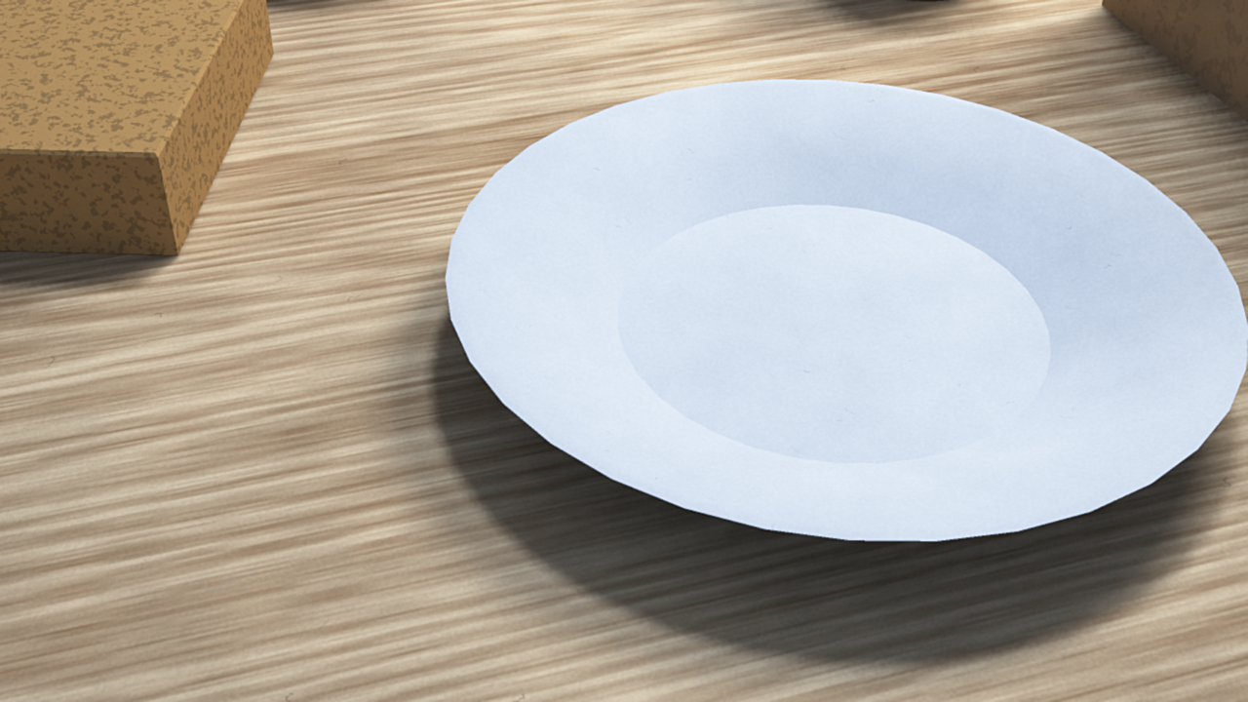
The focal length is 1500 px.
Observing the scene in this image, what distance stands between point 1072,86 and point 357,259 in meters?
0.212

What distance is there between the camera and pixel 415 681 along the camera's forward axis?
0.255 meters

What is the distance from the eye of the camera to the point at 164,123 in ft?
1.143

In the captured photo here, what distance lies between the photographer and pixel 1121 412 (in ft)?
0.962

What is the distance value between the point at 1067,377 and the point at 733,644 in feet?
0.329

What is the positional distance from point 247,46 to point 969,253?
0.202 meters

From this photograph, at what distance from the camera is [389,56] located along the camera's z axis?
43.8 centimetres

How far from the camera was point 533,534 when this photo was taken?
0.928ft

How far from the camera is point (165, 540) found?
0.281 m

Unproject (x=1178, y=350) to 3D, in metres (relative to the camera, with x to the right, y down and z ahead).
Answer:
(0.113, 0.000, 0.306)

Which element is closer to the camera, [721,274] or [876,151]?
[721,274]

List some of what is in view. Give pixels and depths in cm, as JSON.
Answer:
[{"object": "plate", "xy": [846, 310], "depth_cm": 33.4}]

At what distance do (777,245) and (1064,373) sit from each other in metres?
0.075

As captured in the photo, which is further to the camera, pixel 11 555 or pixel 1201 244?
pixel 1201 244

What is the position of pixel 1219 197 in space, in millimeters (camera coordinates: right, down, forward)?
(152, -39, 381)

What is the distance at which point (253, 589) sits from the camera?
271mm

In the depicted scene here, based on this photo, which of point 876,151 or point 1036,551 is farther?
point 876,151

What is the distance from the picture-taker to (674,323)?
33.0 cm
